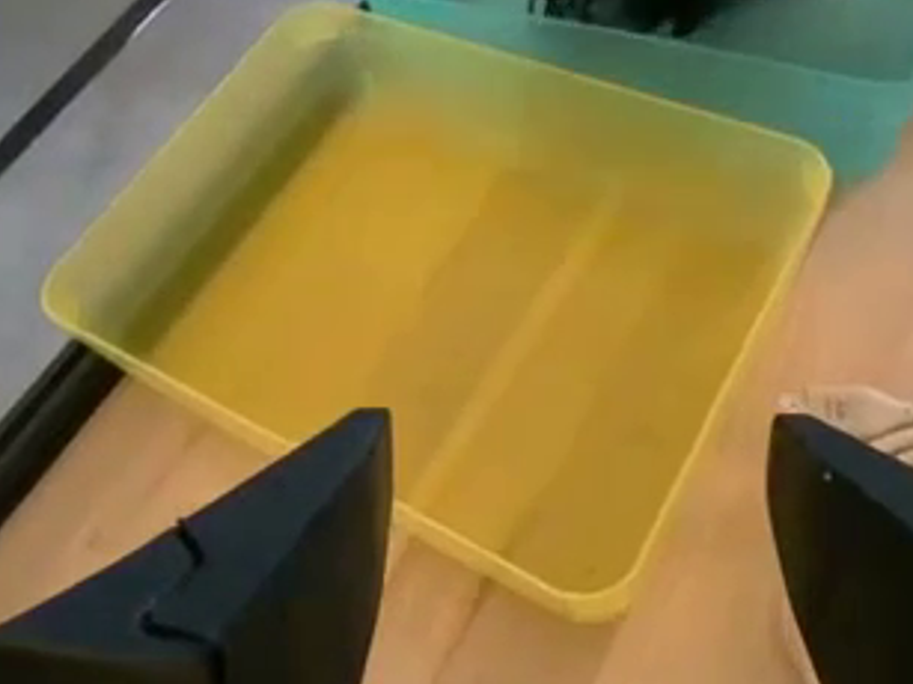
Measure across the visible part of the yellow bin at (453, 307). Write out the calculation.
Real size ≈ 25.2 cm
Edge pixels: (177, 128), (721, 397)
Apparent size = √((721 − 177)² + (397 − 128)²) = 607 px
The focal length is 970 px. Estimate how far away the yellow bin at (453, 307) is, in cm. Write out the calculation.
Distance = focal length × real size ÷ apparent size = 970 × 25.2 ÷ 607 = 40.3 cm
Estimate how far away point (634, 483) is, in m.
0.362
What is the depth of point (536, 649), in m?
0.336
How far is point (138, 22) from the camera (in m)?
1.910
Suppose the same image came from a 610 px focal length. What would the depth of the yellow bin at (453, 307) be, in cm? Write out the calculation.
Distance = focal length × real size ÷ apparent size = 610 × 25.2 ÷ 607 = 25.3 cm
